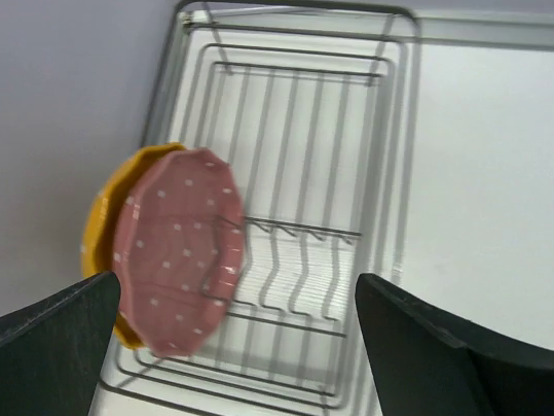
Which side of the fingers is the pink dotted plate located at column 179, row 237 on, and how far over?
Answer: left by 6.3 cm
Is the dish rack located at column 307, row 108 sitting left or right of the fingertips?
Answer: right
Along the direction of approach, how far does the dish rack lie ahead of the tips?
Answer: 35.2 cm
How far must you still advance to be level with the pink dotted plate?
Answer: 15.2 cm
